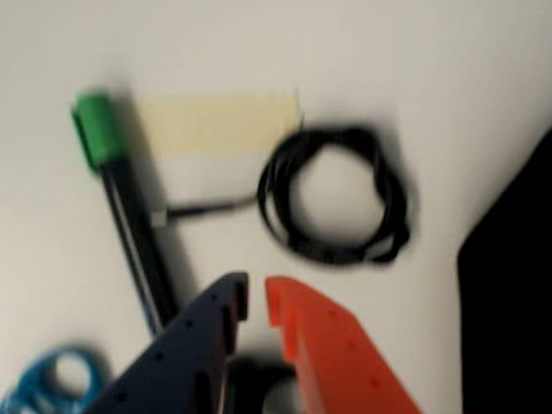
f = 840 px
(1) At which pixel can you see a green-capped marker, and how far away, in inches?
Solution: (128, 228), 12.9 inches
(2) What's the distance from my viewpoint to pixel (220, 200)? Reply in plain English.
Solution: From the viewpoint of this photo, pixel (220, 200) is 13.5 inches away.
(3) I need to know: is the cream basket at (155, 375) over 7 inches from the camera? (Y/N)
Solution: I can't find the cream basket in this picture.
